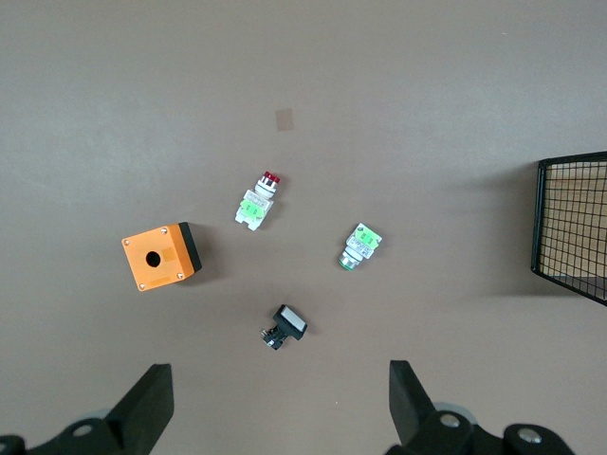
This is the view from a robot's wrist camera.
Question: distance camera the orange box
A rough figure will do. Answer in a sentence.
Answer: Looking through the camera, the orange box is about 50 cm away.

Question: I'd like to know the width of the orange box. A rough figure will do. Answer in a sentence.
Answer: The real-world width of the orange box is close to 9 cm.

